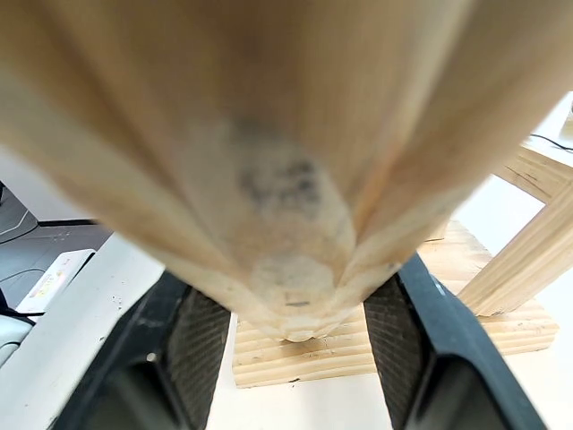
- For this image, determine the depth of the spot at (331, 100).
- 3 centimeters
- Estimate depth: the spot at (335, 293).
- 6 centimeters
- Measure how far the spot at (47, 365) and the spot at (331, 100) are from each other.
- 30 centimeters
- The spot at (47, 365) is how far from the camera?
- 21 centimeters
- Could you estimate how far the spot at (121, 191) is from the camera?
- 4 centimeters
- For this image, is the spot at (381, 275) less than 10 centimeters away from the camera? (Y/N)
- Y
